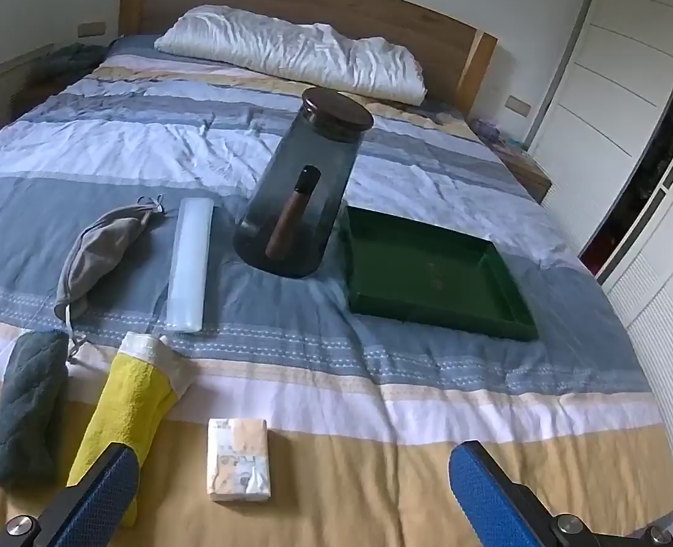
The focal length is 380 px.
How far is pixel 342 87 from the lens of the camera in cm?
150.7

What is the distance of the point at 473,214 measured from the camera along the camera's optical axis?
884mm

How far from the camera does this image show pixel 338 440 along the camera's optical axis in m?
0.370

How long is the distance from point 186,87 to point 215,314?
1028 millimetres

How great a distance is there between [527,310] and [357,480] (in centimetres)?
42.5

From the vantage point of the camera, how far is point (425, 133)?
1336mm

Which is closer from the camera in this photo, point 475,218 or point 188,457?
point 188,457

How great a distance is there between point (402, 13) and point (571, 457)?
2126mm

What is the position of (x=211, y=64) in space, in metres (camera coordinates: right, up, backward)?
(-0.475, 0.887, -1.358)

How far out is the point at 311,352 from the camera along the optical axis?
1.440ft

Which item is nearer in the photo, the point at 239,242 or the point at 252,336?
the point at 252,336

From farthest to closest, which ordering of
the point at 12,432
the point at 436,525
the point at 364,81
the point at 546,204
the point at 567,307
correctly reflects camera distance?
the point at 546,204 > the point at 364,81 > the point at 567,307 > the point at 436,525 > the point at 12,432

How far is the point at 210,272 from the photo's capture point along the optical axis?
488 millimetres

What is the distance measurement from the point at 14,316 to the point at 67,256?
121mm

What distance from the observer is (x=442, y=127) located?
5.000ft

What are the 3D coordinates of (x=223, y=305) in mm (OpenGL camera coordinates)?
(-136, -37, -452)

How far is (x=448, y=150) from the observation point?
1.243 meters

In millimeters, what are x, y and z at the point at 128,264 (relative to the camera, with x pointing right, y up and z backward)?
(-276, 20, -461)

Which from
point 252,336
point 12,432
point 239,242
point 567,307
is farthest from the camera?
point 567,307

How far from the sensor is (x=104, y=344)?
14.41 inches

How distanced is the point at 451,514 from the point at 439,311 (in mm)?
271

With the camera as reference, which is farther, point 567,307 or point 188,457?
point 567,307

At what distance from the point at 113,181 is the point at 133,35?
131.7 centimetres
